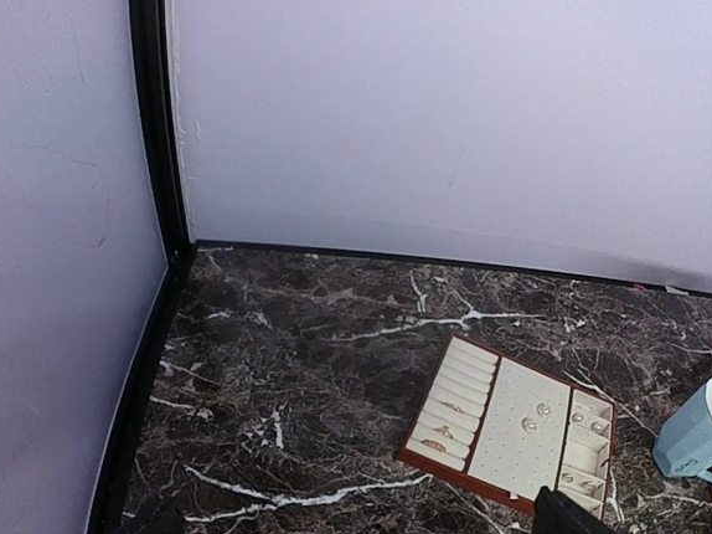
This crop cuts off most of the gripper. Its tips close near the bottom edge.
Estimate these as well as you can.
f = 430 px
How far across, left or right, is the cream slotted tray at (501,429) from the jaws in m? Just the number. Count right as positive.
0.142
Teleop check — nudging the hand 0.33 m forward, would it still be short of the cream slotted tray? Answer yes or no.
no
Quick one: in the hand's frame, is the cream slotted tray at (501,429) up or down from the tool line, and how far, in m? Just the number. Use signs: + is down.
0.179
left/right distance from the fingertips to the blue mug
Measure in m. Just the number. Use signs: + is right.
0.350
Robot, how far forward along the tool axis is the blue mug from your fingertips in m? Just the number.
0.160
